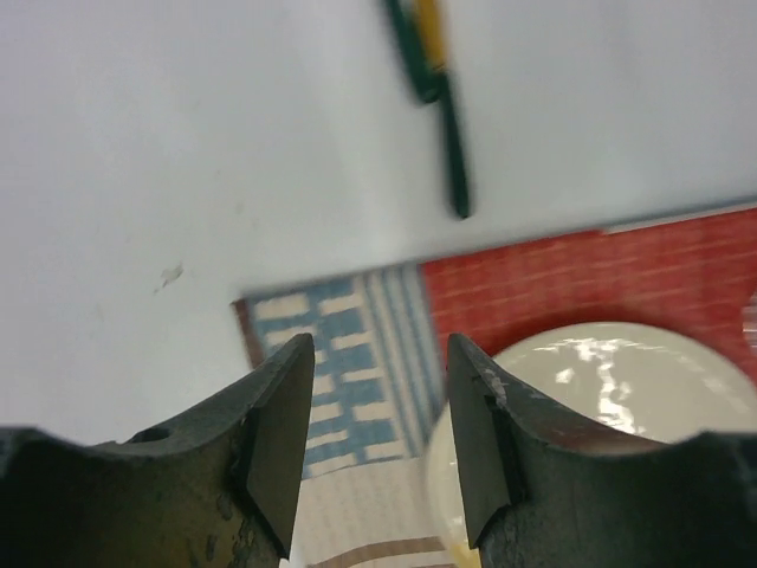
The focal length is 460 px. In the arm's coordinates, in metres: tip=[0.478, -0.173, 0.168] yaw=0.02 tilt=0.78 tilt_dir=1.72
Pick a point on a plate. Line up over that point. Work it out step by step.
Plate: pixel (645, 381)
Going straight down, the gripper lands at: (408, 291)
Error right in the image ≈ 0.139 m
Error up in the image ≈ -0.053 m
Image right, in the arm's axes = (cos(yaw), sin(yaw)) = (cos(0.02), sin(0.02)) = (1.000, 0.020)
Image up, in the arm's axes = (-sin(yaw), cos(yaw)) = (-0.020, 1.000)
Move = error right × image right + error up × image up = 0.139 × (1.000, 0.020) + (-0.053) × (-0.020, 1.000) = (0.140, -0.050) m
Target = tip + move = (0.478, -0.173) + (0.140, -0.050) = (0.618, -0.223) m
Distance to move = √(0.140² + (-0.050)²) = 0.149 m
Already lined up (within 0.02 m)? 0.149 ≥ 0.02, so no
